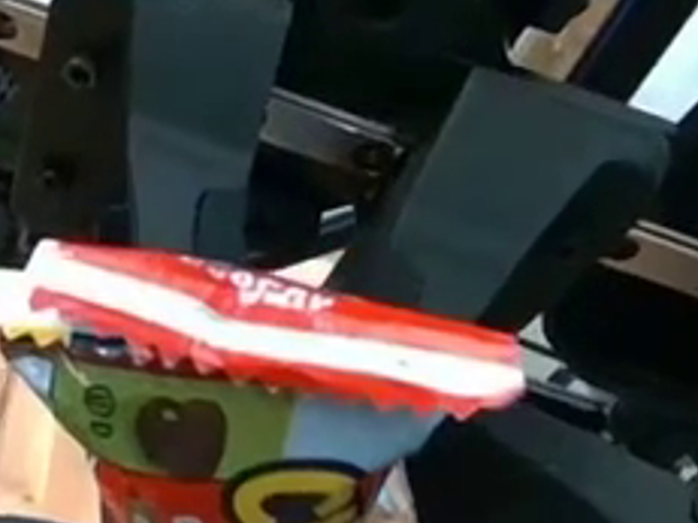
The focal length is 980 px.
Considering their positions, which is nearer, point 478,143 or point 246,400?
point 246,400

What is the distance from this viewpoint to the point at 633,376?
18.3 centimetres

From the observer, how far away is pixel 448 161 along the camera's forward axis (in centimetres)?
13.0

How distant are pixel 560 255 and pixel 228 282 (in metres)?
0.075

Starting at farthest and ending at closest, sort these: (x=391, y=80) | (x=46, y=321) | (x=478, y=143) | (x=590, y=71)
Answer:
(x=590, y=71), (x=391, y=80), (x=478, y=143), (x=46, y=321)

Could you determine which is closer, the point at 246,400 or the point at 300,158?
the point at 246,400

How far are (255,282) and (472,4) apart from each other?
0.266ft

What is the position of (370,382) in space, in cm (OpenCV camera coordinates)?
(0.1, 0.8, 7.1)

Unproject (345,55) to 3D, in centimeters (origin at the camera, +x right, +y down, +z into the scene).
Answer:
(-0.1, -3.1, 14.9)

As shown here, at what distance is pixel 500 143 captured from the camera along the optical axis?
131mm

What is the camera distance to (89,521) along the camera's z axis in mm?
600

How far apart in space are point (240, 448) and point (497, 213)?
0.063 metres

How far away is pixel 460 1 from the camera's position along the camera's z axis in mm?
142

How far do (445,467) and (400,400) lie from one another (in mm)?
30

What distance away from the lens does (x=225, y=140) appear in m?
0.121

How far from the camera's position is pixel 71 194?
0.471ft

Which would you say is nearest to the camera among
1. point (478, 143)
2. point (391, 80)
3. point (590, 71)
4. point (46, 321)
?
point (46, 321)

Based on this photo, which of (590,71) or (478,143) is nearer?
(478,143)

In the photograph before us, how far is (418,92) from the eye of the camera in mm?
153

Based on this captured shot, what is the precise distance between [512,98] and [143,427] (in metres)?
0.075

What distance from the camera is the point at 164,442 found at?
76mm

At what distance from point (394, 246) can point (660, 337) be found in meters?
0.076

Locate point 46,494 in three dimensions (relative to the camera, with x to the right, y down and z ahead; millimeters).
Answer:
(-189, 148, 597)
